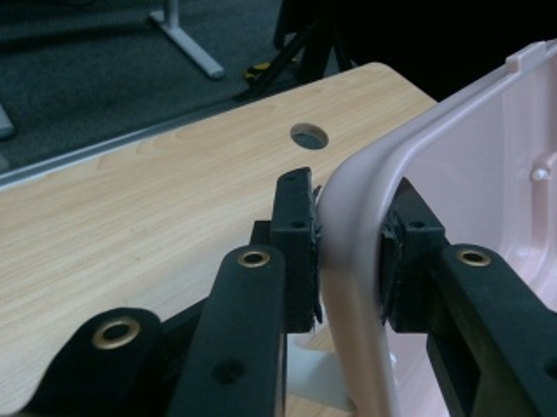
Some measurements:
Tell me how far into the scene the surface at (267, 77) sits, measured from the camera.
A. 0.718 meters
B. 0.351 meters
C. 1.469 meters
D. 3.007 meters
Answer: C
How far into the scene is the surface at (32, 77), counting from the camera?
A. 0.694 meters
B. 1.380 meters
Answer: B
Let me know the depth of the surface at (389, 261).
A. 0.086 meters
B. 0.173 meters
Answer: A
